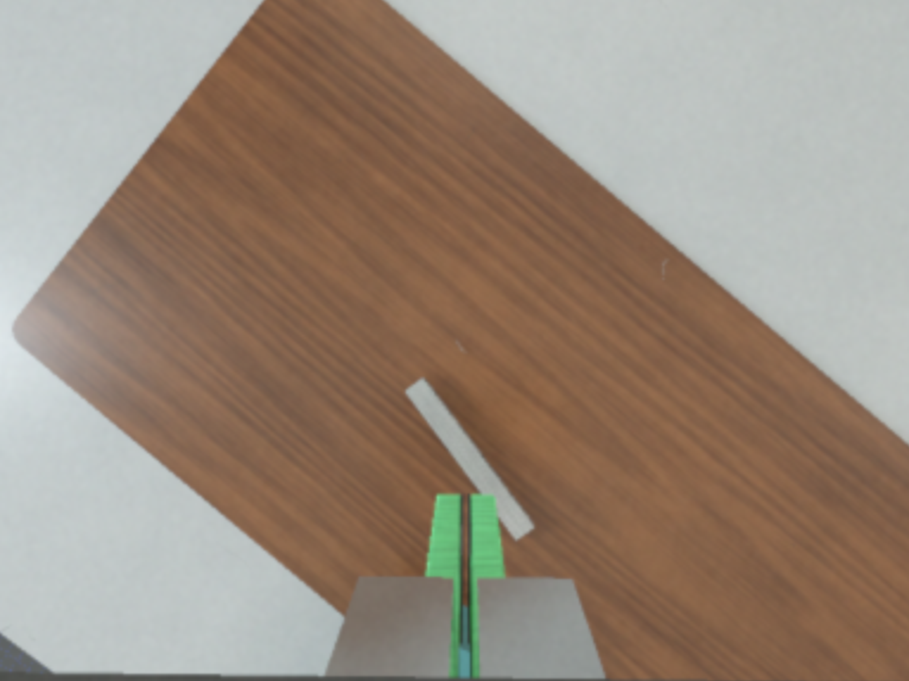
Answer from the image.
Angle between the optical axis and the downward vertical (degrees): 3
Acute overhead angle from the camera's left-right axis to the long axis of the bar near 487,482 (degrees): 53
